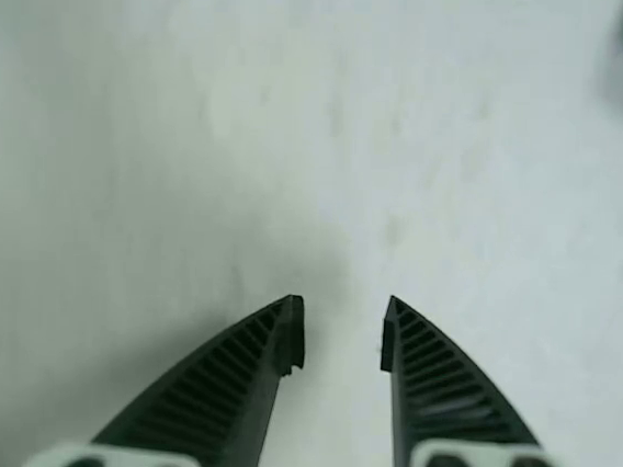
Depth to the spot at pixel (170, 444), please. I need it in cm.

That's 8 cm.

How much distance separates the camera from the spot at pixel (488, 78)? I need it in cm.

Maybe 16 cm.

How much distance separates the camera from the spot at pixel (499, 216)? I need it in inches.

Estimated at 6 in.

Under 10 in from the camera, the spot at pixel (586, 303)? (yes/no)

yes

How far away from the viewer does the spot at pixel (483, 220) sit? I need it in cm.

15 cm, roughly.

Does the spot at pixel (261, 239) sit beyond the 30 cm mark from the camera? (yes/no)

no

